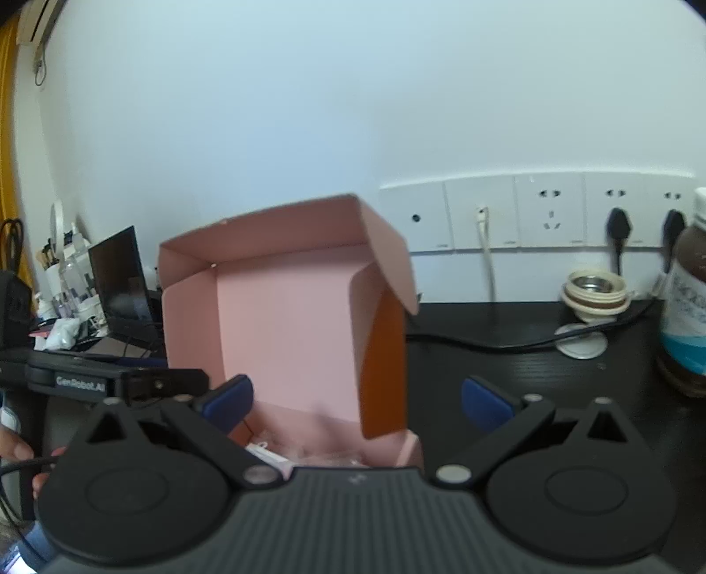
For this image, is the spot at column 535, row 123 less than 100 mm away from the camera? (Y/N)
N.
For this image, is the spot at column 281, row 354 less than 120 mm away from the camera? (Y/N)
N.
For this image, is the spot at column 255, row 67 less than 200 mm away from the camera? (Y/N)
N.
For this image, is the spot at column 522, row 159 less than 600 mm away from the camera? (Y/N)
Y.
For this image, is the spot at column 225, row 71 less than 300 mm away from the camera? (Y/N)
N.
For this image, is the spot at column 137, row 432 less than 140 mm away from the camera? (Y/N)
Y.
